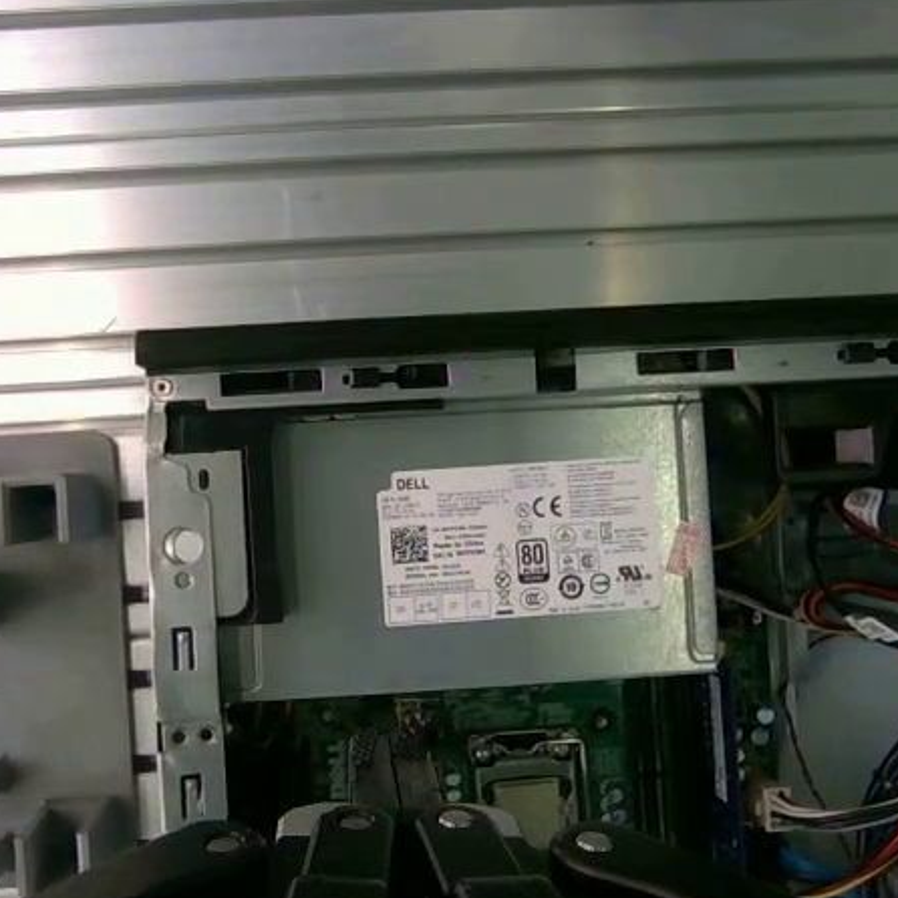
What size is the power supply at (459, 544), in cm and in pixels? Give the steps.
Real span: about 11.6 cm
Opposite edges: (277, 555), (693, 532)
Span in pixels = sqrt((693 - 277)^2 + (555 - 532)^2) = 417 px
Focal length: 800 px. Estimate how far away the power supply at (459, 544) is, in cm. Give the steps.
Distance from the camera = focal length * real span / span in pixels = 800 * 11.6 / 417 = 22.3 cm
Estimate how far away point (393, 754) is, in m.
0.354
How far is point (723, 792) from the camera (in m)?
0.338
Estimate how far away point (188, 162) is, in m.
0.380
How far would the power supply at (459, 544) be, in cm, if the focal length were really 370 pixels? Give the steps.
Distance from the camera = focal length * real span / span in pixels = 370 * 11.6 / 417 = 10.3 cm
